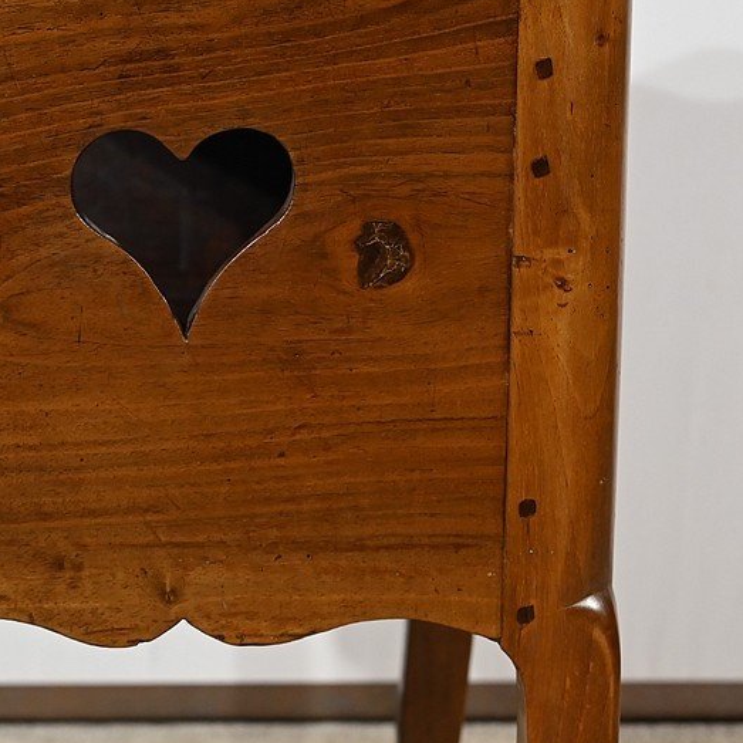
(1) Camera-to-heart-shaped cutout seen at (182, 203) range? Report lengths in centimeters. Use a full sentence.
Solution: The camera is separated from the heart-shaped cutout seen at (182, 203) by 81.9 cm.
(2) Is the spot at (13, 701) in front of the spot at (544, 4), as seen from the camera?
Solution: no
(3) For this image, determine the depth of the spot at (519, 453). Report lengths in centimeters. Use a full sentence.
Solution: The estimated depth of the spot at (519, 453) from the camera is 64.0 cm.
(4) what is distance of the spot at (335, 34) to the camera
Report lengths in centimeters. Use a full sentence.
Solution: The spot at (335, 34) is at a depth of 61.9 cm.
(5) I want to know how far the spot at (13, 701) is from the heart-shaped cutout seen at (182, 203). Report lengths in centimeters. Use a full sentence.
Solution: The heart-shaped cutout seen at (182, 203) lies at a distance from the spot at (13, 701) of about 35.3 cm.
